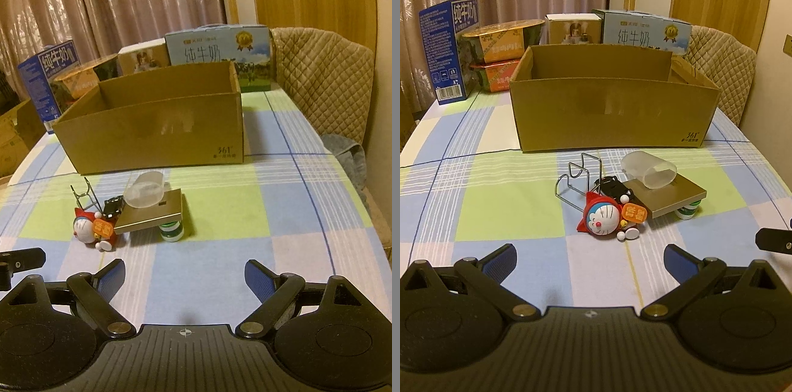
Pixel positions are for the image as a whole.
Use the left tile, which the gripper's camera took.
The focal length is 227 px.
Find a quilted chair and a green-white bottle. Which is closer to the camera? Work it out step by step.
Quilted chair: at (324, 90), depth ≈ 58.1 cm
Green-white bottle: at (172, 232), depth ≈ 28.1 cm
Compare the depths: 28.1 < 58.1
Answer: green-white bottle
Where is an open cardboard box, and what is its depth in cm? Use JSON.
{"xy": [156, 133], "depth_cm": 33.9}
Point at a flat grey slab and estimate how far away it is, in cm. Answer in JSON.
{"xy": [153, 216], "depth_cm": 27.6}
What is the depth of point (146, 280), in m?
0.258
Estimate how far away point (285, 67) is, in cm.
55.7
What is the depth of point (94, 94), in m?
0.457
